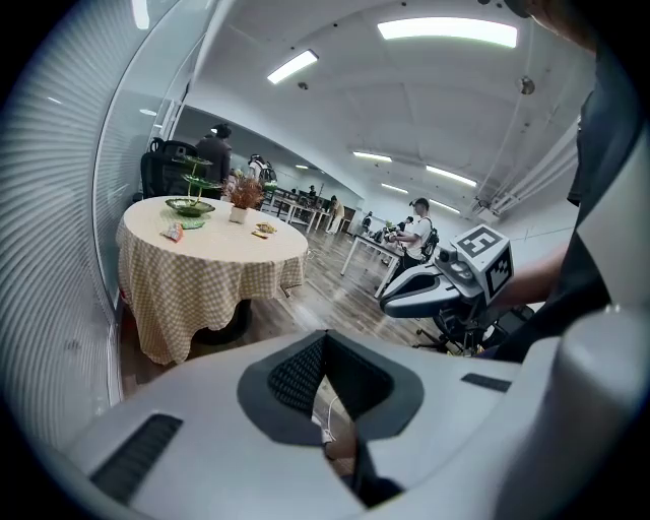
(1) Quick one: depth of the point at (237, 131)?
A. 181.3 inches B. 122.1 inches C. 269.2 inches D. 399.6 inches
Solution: B
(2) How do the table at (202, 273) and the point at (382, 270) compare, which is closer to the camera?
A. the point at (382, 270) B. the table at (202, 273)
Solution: B
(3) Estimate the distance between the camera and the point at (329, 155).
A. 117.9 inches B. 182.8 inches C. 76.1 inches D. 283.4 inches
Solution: B
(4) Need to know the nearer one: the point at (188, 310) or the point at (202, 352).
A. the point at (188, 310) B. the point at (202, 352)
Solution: A
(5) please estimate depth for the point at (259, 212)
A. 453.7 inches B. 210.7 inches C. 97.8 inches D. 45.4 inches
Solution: D
